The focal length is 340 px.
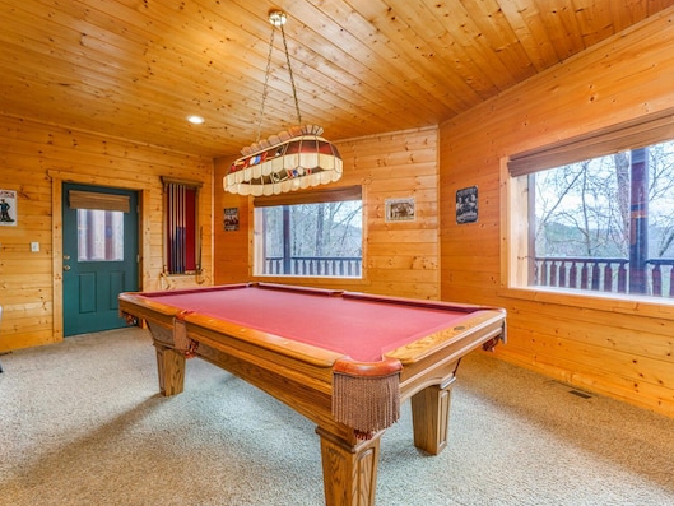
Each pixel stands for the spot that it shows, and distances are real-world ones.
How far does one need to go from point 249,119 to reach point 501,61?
2.49 meters

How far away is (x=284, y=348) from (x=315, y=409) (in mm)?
264

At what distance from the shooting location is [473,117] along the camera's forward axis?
11.4 ft

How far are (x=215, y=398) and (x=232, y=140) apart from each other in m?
3.26

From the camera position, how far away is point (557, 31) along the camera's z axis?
2.36 meters

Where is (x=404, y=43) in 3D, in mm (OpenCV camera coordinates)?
(470, -1482, 2410)

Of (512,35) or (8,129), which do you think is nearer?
(512,35)

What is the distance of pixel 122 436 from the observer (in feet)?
6.22

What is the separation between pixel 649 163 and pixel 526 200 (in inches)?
34.6

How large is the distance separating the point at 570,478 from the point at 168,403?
7.76ft

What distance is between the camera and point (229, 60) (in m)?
2.56

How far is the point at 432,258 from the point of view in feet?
12.8

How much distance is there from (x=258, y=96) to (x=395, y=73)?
1.28 meters

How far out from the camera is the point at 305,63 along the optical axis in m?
2.61

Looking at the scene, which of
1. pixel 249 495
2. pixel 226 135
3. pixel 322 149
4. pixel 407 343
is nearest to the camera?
pixel 407 343

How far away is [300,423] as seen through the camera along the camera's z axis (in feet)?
6.83

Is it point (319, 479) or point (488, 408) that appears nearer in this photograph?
point (319, 479)

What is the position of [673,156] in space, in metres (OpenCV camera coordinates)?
(2.65, -0.77, 2.79)

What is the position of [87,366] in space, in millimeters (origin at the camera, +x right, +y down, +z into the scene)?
(-2295, 1037, 2993)

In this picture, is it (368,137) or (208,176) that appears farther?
(208,176)

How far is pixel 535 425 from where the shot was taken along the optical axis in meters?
2.09

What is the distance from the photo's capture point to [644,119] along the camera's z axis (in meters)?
2.29

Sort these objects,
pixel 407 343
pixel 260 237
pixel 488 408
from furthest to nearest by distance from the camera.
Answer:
pixel 260 237, pixel 488 408, pixel 407 343
